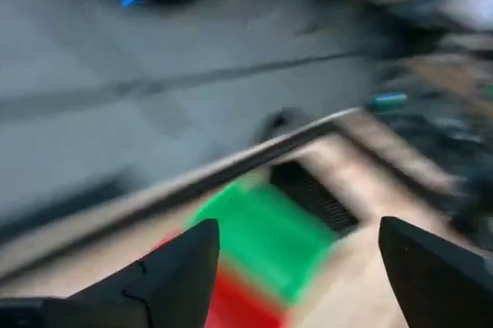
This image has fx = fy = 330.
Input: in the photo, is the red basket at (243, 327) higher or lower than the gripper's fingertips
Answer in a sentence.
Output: The red basket at (243, 327) is lower in the photo.
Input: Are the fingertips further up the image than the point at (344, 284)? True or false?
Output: True.
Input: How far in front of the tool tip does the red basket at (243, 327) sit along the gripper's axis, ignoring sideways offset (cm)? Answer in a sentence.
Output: Moving straight along its axis, the tool tip reaches the level of the red basket at (243, 327) after 17.2 cm.
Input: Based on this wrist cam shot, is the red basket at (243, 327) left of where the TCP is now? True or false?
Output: True.
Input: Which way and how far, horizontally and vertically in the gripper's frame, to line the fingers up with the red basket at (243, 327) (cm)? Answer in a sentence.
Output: To line the gripper up with the red basket at (243, 327) in its own frame, it should move 3.7 cm to the left and 20.9 cm down.
